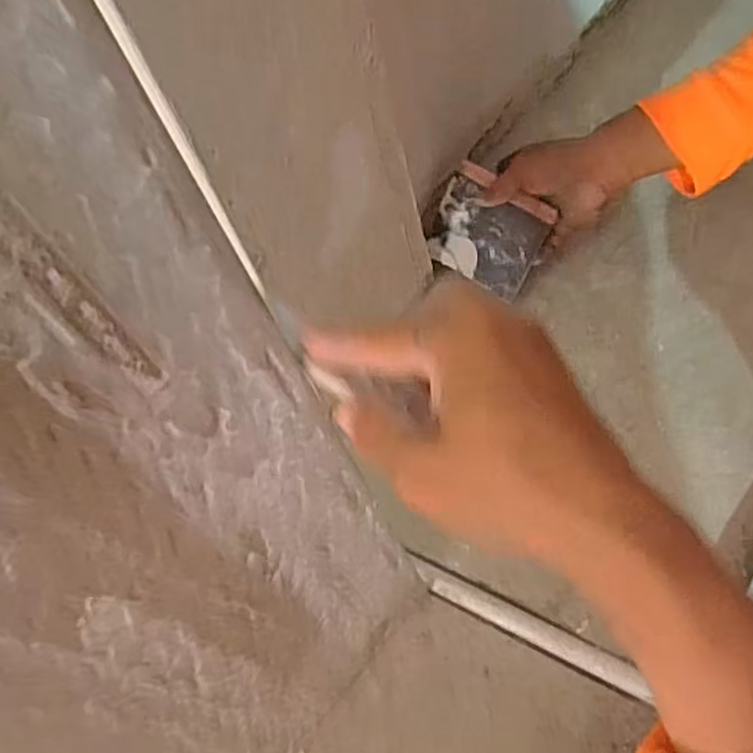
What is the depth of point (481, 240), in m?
0.733
